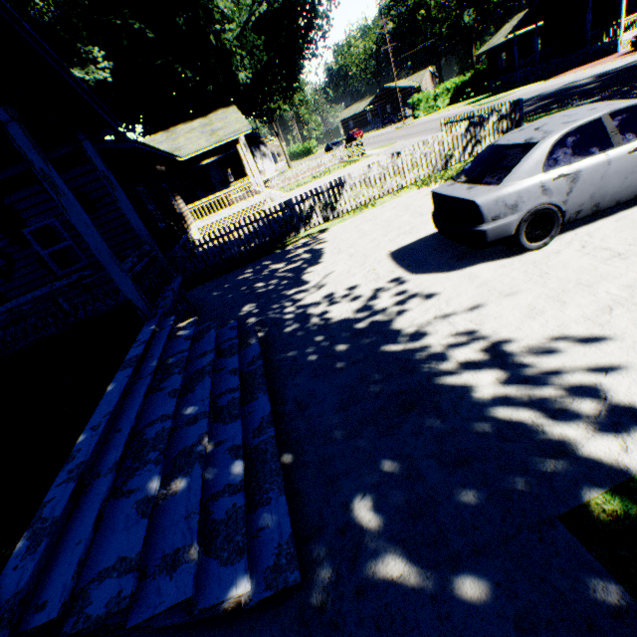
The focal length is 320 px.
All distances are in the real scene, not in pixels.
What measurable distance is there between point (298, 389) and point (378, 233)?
5.83m

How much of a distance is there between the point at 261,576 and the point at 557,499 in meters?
2.23

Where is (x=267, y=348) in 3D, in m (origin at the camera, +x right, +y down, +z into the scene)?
(-0.90, 0.53, 5.57)

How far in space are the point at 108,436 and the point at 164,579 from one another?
62.1 inches

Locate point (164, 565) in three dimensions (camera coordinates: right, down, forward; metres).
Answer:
(-1.10, 1.77, 2.28)

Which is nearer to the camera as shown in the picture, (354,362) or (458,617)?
(458,617)

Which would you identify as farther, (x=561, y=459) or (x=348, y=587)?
(x=561, y=459)

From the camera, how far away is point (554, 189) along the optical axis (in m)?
4.70

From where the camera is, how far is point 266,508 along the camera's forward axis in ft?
9.28

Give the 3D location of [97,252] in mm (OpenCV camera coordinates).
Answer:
(-3582, -1071, 5152)

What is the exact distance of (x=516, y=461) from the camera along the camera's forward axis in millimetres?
2582

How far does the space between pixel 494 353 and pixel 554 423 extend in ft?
3.37

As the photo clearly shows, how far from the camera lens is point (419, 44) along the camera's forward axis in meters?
67.5

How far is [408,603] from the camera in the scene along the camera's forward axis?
6.84ft

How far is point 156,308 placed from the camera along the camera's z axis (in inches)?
244

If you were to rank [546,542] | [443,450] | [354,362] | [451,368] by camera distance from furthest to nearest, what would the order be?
[354,362], [451,368], [443,450], [546,542]

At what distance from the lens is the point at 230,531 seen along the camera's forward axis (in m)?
2.54

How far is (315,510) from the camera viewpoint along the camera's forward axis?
2838 mm

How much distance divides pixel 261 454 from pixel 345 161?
31716mm

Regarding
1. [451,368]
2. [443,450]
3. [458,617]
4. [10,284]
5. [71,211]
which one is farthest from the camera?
[10,284]

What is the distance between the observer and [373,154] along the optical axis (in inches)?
1015

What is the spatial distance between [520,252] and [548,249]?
387 millimetres

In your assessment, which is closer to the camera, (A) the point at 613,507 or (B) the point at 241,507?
(A) the point at 613,507
